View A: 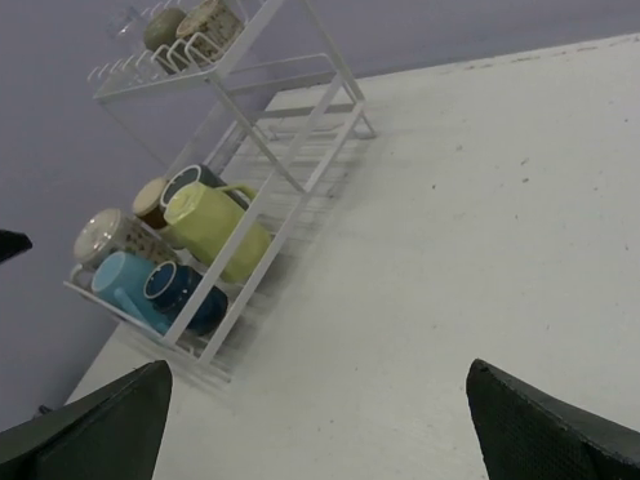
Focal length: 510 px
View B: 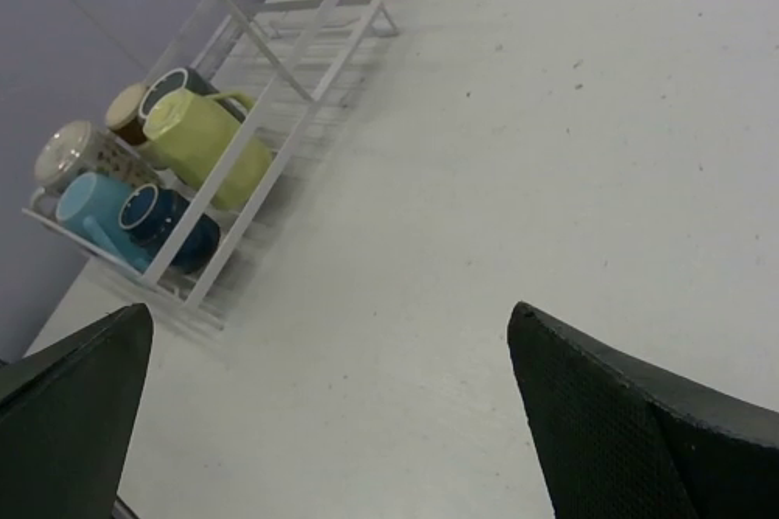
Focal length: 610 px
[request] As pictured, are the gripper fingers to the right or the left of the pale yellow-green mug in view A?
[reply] Right
